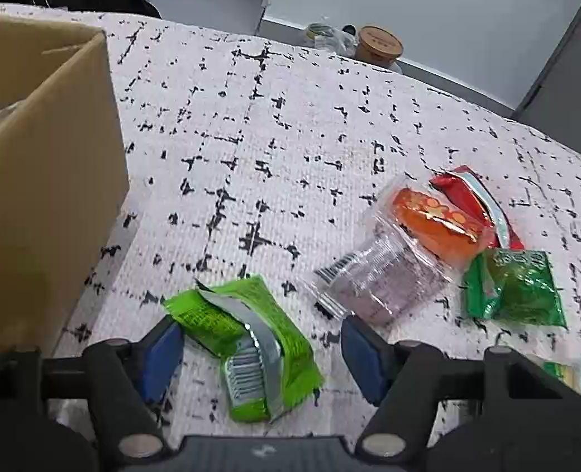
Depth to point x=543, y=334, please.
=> The depth is 19.7 centimetres.
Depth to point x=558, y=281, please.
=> The depth is 20.7 centimetres.
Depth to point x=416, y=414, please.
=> The depth is 7.0 centimetres.
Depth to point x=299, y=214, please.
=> The depth is 21.0 centimetres.
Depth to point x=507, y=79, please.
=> The depth is 118.5 centimetres.
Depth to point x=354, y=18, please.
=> The depth is 112.3 centimetres.
